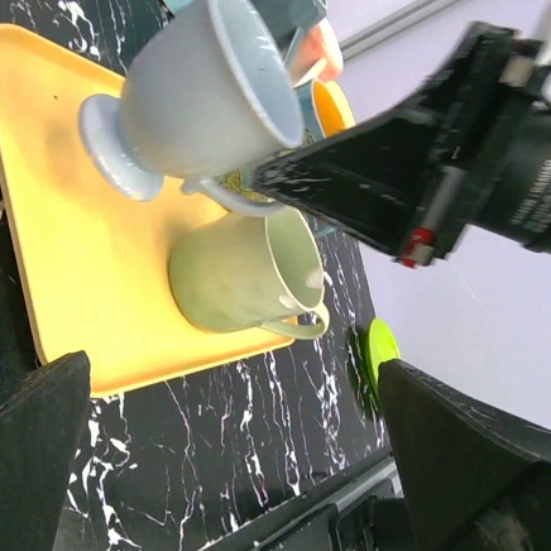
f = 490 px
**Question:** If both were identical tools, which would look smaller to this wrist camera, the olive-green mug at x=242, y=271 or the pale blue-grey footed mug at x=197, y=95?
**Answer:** the olive-green mug

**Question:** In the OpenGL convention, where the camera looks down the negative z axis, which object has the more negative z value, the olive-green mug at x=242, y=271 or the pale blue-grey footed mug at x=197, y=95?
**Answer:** the olive-green mug

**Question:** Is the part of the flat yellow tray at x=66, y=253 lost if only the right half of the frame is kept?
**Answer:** yes

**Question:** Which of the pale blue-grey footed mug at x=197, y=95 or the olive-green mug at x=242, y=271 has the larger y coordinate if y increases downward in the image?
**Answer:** the olive-green mug

